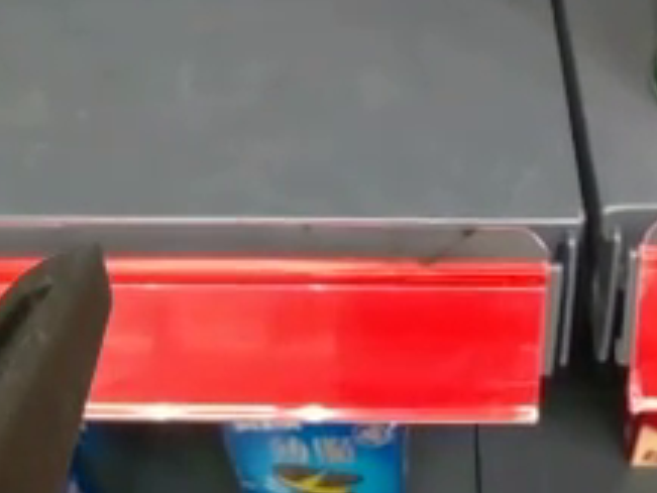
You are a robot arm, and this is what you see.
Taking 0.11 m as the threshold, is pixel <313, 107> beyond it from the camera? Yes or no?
Yes.
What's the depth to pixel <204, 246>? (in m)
0.234 m.
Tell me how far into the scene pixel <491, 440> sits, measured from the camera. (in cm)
63.5 cm.
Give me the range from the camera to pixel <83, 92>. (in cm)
26.6 cm.
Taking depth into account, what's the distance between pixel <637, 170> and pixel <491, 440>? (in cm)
42.9 cm.
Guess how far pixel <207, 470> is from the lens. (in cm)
63.8 cm.
